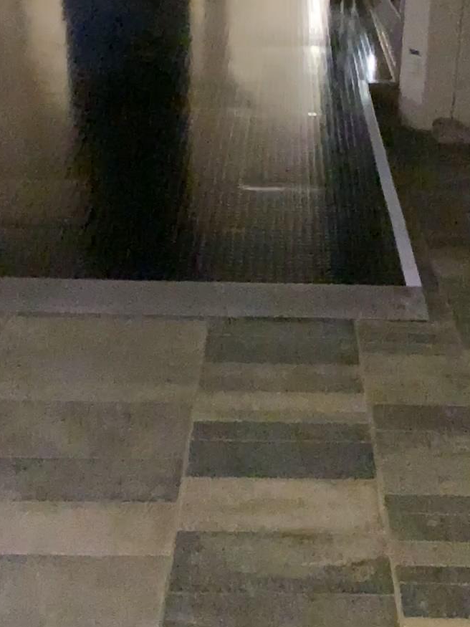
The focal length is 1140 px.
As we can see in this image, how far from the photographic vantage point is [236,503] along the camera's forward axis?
2518mm

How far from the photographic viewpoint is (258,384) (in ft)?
10.1

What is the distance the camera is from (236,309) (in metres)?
3.57

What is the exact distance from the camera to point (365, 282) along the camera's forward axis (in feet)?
12.5

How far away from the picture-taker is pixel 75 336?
3375 millimetres

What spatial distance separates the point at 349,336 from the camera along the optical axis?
11.1ft

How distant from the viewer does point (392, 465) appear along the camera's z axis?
8.75 feet

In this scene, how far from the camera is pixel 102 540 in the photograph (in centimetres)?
238
